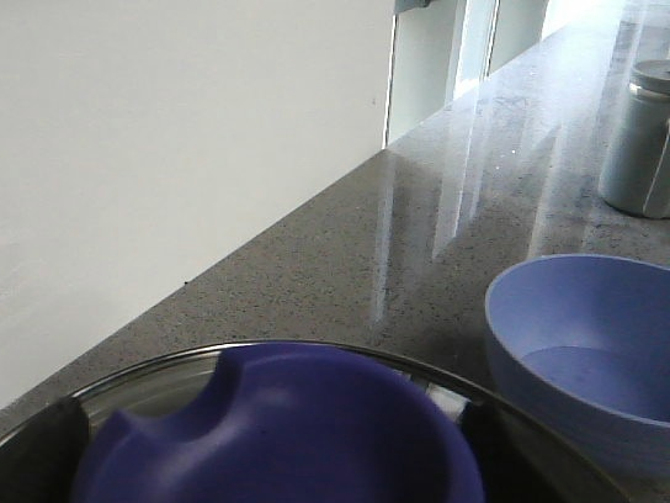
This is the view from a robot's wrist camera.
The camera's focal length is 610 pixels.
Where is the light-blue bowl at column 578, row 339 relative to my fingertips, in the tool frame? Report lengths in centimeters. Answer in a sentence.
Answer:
In the end effector's own frame, reaching the light-blue bowl at column 578, row 339 takes a move of 20.3 cm right, 11.2 cm down and 26.2 cm forward.
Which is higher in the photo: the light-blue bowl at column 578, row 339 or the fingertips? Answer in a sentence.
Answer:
The light-blue bowl at column 578, row 339 is higher in the photo.
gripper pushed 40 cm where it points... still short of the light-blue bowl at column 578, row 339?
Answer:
No.
